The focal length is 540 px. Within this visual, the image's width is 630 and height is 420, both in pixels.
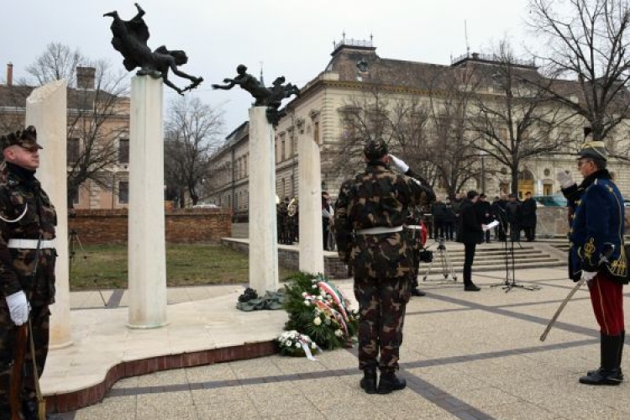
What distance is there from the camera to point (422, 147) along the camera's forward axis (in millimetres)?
32438

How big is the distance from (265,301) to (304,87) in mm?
51145

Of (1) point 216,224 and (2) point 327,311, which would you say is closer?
(2) point 327,311

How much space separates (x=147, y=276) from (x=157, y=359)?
4.95 feet

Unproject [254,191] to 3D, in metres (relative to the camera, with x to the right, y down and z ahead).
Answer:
(-0.97, -0.29, 8.80)

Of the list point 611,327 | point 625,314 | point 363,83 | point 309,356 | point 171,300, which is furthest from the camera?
point 363,83

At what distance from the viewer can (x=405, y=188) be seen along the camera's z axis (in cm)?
479

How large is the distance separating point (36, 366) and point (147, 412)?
95cm

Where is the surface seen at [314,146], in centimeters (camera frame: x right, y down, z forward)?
(-1, -108, 925)

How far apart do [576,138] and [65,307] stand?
3141cm

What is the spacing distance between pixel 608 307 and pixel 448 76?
131 ft

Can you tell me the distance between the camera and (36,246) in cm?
390

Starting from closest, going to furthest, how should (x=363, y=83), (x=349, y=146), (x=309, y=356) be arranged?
1. (x=309, y=356)
2. (x=349, y=146)
3. (x=363, y=83)

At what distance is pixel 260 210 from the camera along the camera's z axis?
345 inches

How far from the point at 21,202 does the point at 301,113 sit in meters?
56.5

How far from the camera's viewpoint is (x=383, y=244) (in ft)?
15.4

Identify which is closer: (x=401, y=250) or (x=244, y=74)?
(x=401, y=250)

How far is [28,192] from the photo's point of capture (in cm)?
391

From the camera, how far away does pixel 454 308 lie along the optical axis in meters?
9.56

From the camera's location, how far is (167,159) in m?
57.7

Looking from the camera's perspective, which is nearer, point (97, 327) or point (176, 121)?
point (97, 327)

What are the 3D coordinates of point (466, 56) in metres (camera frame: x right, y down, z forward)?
(14.70, -14.86, 52.62)

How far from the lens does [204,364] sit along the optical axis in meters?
5.88
